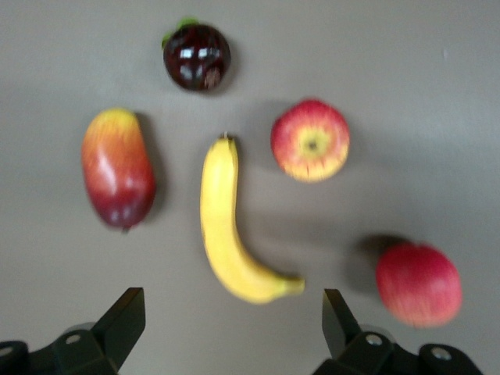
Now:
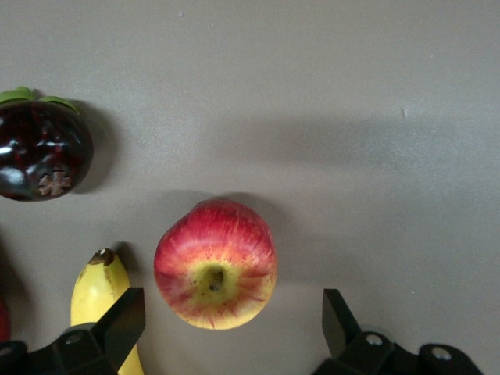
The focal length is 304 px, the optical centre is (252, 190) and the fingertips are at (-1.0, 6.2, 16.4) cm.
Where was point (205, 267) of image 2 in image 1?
[308, 134]
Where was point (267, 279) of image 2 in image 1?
[344, 147]
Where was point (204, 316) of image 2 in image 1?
[304, 165]
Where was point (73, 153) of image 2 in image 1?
[223, 61]
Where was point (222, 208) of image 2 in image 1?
[318, 102]
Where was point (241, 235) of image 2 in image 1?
[332, 116]
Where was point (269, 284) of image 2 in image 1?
[345, 150]
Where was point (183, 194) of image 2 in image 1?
[280, 103]
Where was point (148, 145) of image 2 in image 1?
[260, 66]
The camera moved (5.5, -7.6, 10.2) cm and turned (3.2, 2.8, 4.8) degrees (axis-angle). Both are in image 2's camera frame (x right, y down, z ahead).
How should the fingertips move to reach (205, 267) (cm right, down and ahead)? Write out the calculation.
Match in image 1: (308, 134)
Lens distortion: small
Without the rotation = (308, 134) rotated by (-3.2, -2.8, -4.8) degrees = (288, 148)
Disparity in y = 148 - 267 = -119 px
Pixels from centre = 148 - 190 = -42 px
Depth = (focal length * move down - pixels from centre * move ahead) / disparity = (304 * (-7.6) - (-42) * 10.2) / (-119) = (-2310.4 - (-428.4)) / (-119) = -1882 / (-119) = 15.8 cm
Right of the camera = (x - centre x) * depth / focal length = (205 - 252) * 15.8 / 304 = -2.4 cm
Down from the camera = (y - centre y) * depth / focal length = (267 - 190) * 15.8 / 304 = 4.0 cm
Offset = (right, down, depth) - fingertips = (-2.4, 4.0, 15.8) - (-1.0, 6.2, 16.4) = (-1.4, -2.2, -0.6) cm
Is that point where the fingertips would close? no
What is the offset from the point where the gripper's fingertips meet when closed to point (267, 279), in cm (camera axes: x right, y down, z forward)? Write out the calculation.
Match in image 1: (344, 147)
Lens distortion: small
Without the rotation = (344, 147) rotated by (-3.2, -2.8, -4.8) degrees = (324, 158)
Disparity in y = 158 - 279 = -121 px
Pixels from centre = 158 - 190 = -32 px
Depth = (focal length * move down - pixels from centre * move ahead) / disparity = (304 * (-7.6) - (-32) * 10.2) / (-121) = (-2310.4 - (-326.4)) / (-121) = -1984 / (-121) = 16.4 cm
Right of the camera = (x - centre x) * depth / focal length = (267 - 252) * 16.4 / 304 = 0.8 cm
Down from the camera = (y - centre y) * depth / focal length = (279 - 190) * 16.4 / 304 = 4.8 cm
Offset = (right, down, depth) - fingertips = (0.8, 4.8, 16.4) - (-1.0, 6.2, 16.4) = (1.8, -1.4, 0.0) cm
Is that point where the fingertips would close? maybe
